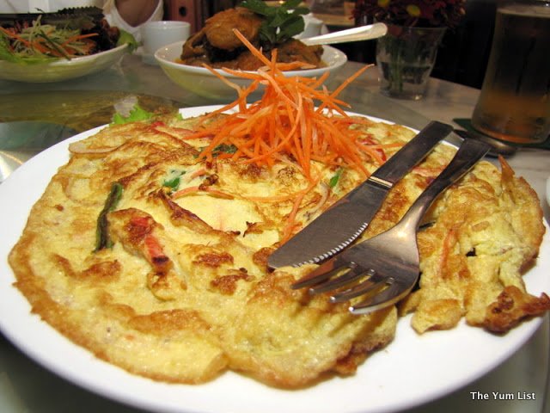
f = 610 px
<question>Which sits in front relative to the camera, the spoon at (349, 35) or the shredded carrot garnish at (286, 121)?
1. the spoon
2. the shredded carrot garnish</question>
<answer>2</answer>
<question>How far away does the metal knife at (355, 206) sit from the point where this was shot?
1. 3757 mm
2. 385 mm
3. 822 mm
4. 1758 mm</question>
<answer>2</answer>
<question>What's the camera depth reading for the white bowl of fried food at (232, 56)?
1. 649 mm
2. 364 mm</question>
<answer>1</answer>
